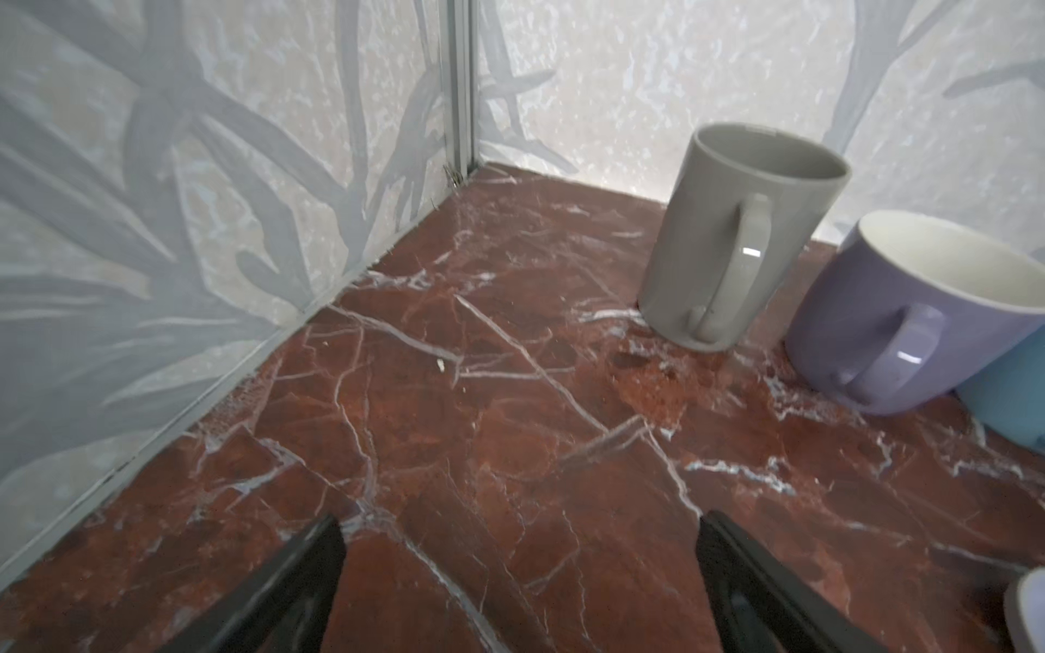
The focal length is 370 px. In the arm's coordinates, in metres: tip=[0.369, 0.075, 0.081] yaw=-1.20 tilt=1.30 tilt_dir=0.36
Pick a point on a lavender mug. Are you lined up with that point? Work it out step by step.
Lavender mug: pixel (923, 300)
Spot straight below the gripper: (507, 614)
Offset right in the image ≈ 0.194 m
Offset up in the image ≈ 0.098 m
Image right, in the arm's axes = (cos(yaw), sin(yaw)) = (cos(-1.20), sin(-1.20)) = (0.362, -0.932)
Image up, in the arm's axes = (-sin(yaw), cos(yaw)) = (0.932, 0.362)
Move = offset right × image right + offset up × image up = 0.194 × (0.362, -0.932) + 0.098 × (0.932, 0.362) = (0.162, -0.145) m
New position = tip + move = (0.369, 0.075) + (0.162, -0.145) = (0.531, -0.070) m
Length of the move = √(0.162² + (-0.145)²) = 0.217 m
Lined up (within 0.02 m)? 0.217 ≥ 0.02, so no
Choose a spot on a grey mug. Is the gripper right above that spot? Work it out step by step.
Grey mug: pixel (760, 184)
Spot straight below the gripper: (507, 614)
Offset right in the image ≈ 0.115 m
Offset up in the image ≈ 0.136 m
Image right, in the arm's axes = (cos(yaw), sin(yaw)) = (cos(-1.20), sin(-1.20)) = (0.362, -0.932)
Image up, in the arm's axes = (-sin(yaw), cos(yaw)) = (0.932, 0.362)
Move = offset right × image right + offset up × image up = 0.115 × (0.362, -0.932) + 0.136 × (0.932, 0.362) = (0.168, -0.058) m
New position = tip + move = (0.369, 0.075) + (0.168, -0.058) = (0.537, 0.017) m
Length of the move = √(0.168² + (-0.058)²) = 0.178 m
Lined up (within 0.02 m)? 0.178 ≥ 0.02, so no
